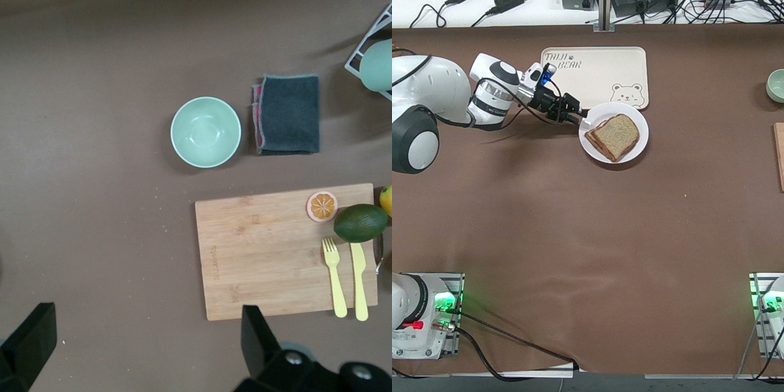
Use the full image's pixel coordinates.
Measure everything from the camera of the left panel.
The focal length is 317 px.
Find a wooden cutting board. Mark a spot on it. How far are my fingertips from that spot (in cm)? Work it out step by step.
Where the fingertips would meet: pixel (151, 312), depth: about 16.4 cm
Wooden cutting board: pixel (282, 248), depth: about 59.7 cm
Forward = object depth - fingertip depth = 59.7 - 16.4 = 43.3 cm
Right of the fingertips: about 21.8 cm
Down from the fingertips: about 3.7 cm
Distance = sqrt(forward^2 + right^2 + down^2) = sqrt(43.3^2 + 21.8^2 + 3.7^2) = 48.6 cm
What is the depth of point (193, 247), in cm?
62.0
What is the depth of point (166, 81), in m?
0.588
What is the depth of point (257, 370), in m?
0.118
